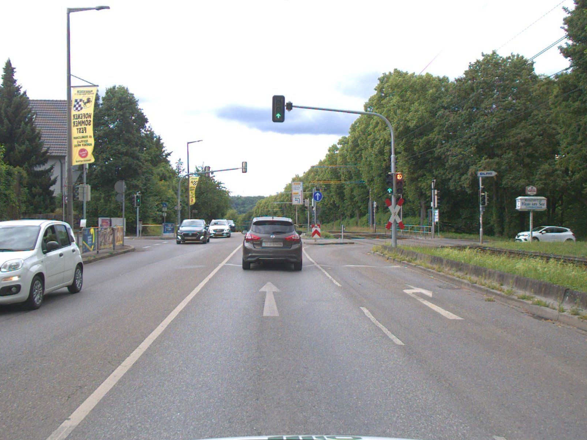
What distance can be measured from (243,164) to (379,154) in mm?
16414

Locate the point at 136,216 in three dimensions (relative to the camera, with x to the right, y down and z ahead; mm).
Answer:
(-13050, -294, 49069)

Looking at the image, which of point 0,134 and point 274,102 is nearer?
point 274,102

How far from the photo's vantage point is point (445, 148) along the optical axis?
48509 millimetres

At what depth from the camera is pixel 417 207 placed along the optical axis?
58.3 meters

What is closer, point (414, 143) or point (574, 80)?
point (574, 80)

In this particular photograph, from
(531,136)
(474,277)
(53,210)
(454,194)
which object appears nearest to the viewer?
(474,277)

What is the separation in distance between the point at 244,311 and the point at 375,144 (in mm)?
54550

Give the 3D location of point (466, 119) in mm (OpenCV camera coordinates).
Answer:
(13994, -7751, 47973)

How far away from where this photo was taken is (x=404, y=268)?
1859cm

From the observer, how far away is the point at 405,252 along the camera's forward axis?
21746mm

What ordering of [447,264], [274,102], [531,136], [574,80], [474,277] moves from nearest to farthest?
[474,277], [447,264], [274,102], [574,80], [531,136]

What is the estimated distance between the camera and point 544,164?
148ft

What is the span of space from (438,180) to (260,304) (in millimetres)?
43299

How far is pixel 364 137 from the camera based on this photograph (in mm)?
70487

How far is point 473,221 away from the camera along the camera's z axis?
2035 inches

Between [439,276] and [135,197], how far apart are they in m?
33.3

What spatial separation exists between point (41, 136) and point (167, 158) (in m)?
26.0

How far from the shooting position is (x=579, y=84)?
2993 cm

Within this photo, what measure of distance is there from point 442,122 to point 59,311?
142ft

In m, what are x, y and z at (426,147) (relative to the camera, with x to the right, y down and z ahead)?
(11.24, -5.88, 50.26)

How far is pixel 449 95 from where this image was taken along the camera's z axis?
2095 inches
